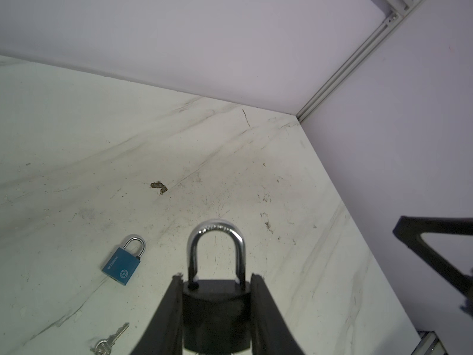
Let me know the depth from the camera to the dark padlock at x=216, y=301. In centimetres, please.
7.8 centimetres.
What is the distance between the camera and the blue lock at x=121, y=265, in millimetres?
282 millimetres.
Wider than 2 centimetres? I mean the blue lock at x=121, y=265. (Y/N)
Y.
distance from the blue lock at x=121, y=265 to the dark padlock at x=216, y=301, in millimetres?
255 millimetres.
